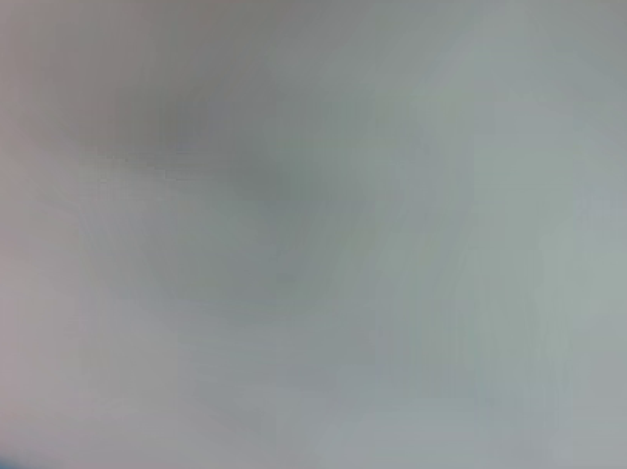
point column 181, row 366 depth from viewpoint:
12.2 inches
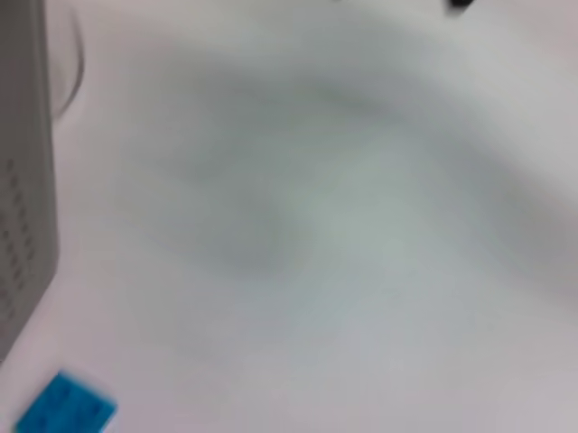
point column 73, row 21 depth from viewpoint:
16.4 inches
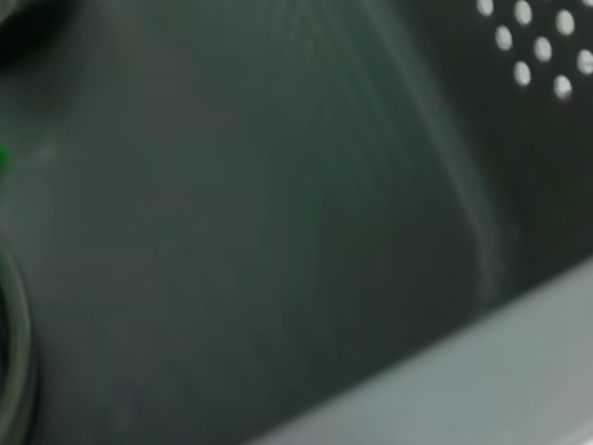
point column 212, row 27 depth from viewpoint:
10.1 inches
